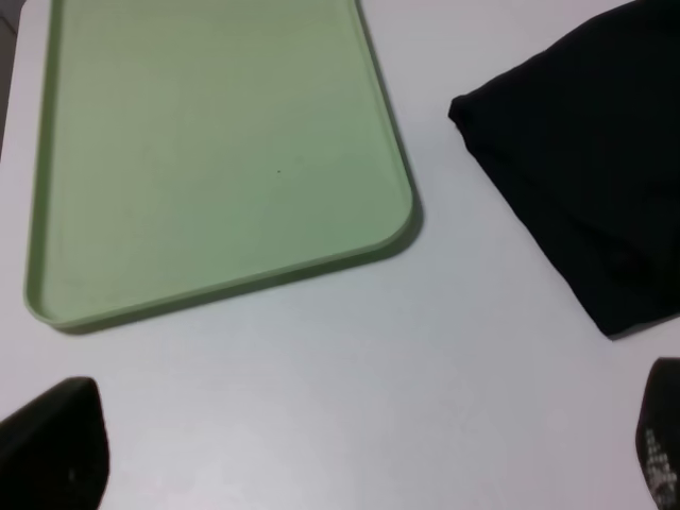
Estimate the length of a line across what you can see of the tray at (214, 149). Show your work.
Actual size ≈ 27.7 cm
Opposite edges: (37, 166), (407, 166)
Size in the image = 407 − 37 = 370 px
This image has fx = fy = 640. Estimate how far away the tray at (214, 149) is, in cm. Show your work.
Depth = focal length × actual size / size in the image = 640 × 27.7 / 370 = 47.9 cm
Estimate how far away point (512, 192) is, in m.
0.409
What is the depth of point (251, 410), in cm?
37.5
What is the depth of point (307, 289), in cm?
40.9
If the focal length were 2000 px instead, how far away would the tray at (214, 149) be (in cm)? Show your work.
Depth = focal length × actual size / size in the image = 2000 × 27.7 / 370 = 149.7 cm
